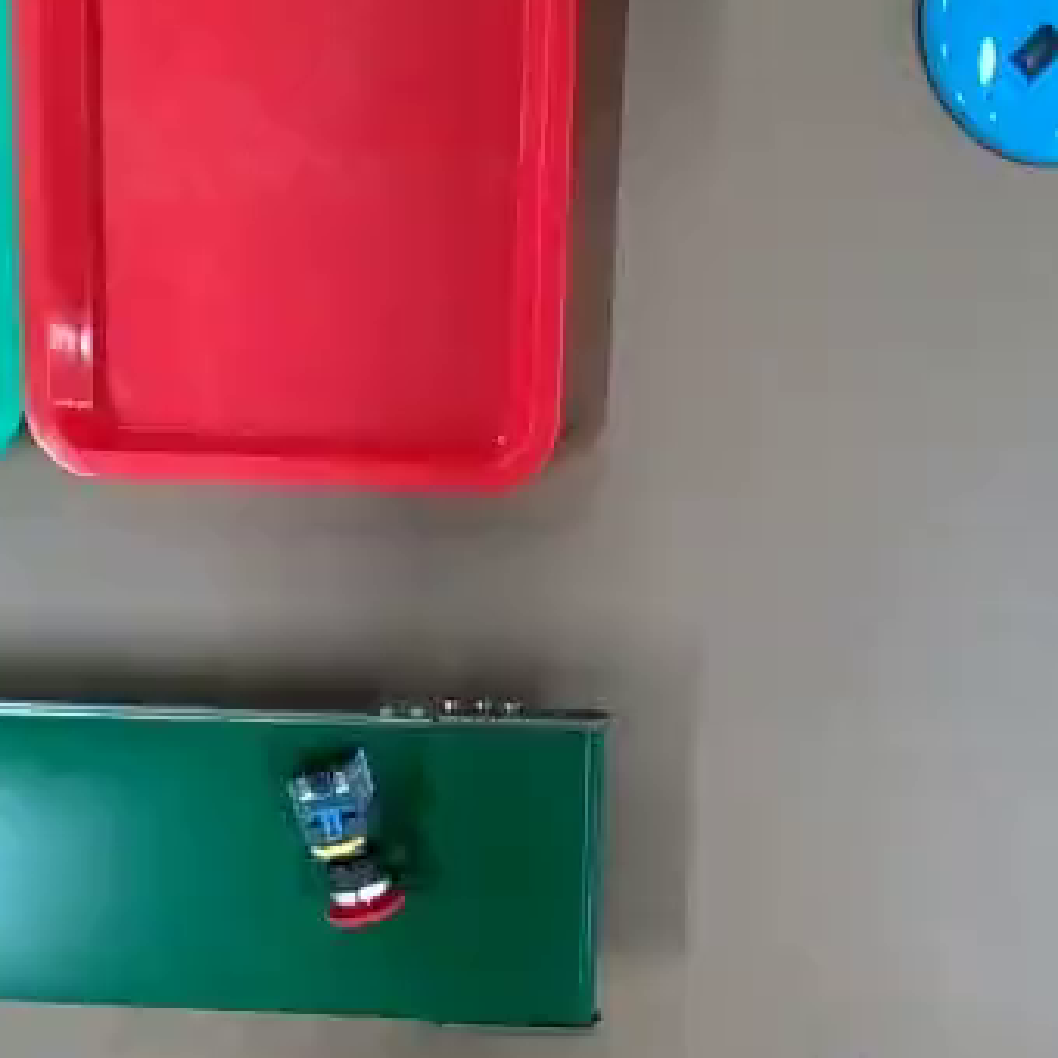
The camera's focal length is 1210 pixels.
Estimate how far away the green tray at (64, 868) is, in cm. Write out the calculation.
Actual span: about 14.9 cm
Edge pixels: (61, 1001), (69, 709)
Span in the image = sqrt((69 - 61)^2 + (1001 - 709)^2) = 292 px
Distance = focal length * actual span / span in the image = 1210 * 14.9 / 292 = 61.7 cm
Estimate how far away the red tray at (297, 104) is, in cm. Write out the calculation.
Actual span: about 25.9 cm
Edge pixels: (23, 194), (567, 194)
Span in the image = 567 - 23 = 544 px
Distance = focal length * actual span / span in the image = 1210 * 25.9 / 544 = 57.6 cm
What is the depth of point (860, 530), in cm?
61.6
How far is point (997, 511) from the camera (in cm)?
61.2
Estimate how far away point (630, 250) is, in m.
0.596
